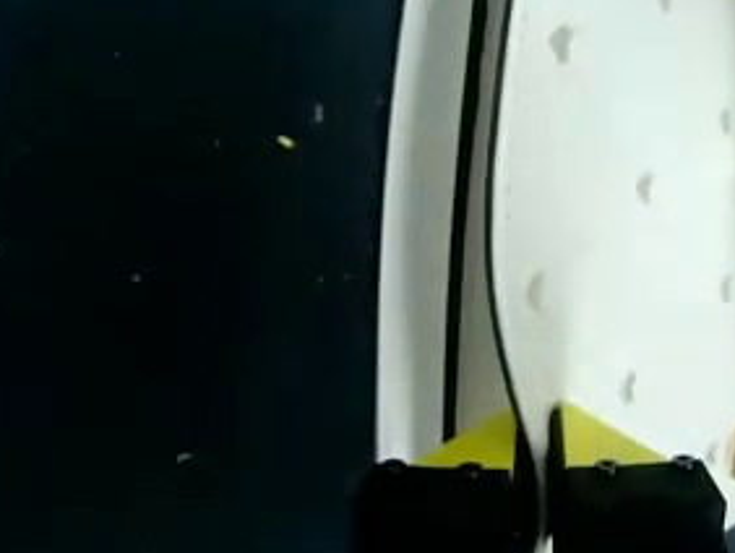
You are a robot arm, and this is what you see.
Input: please estimate depth for the point at [142, 463]
Measure in cm. Just the number.
Output: 11.7
Input: please estimate depth for the point at [269, 483]
Measure in cm. Just the number.
Output: 12.7
Input: please estimate depth for the point at [89, 228]
Measure in cm. Just the number.
Output: 11.3
Input: please estimate depth for the point at [360, 369]
Measure in cm. Just the number.
Output: 13.4
Input: please estimate depth for the point at [663, 108]
Measure in cm. Just the number.
Output: 11.1
Input: please estimate depth for the point at [556, 74]
Measure in cm. Just the number.
Output: 9.7
Input: Estimate how far from the lens the point at [368, 343] is. Measure in cm. Just the number.
Output: 13.5
